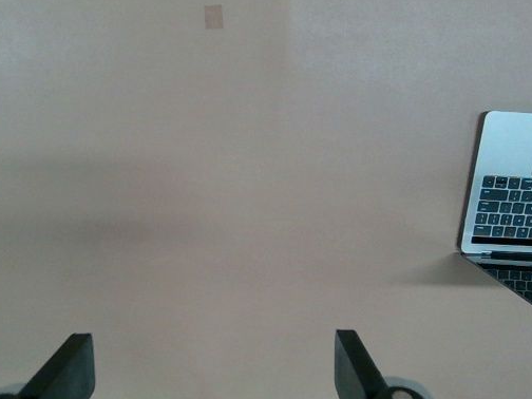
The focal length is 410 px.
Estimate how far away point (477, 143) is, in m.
0.57
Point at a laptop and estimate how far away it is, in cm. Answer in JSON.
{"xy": [518, 223], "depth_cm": 59.7}
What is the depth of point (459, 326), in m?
0.64
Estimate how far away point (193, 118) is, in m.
0.56
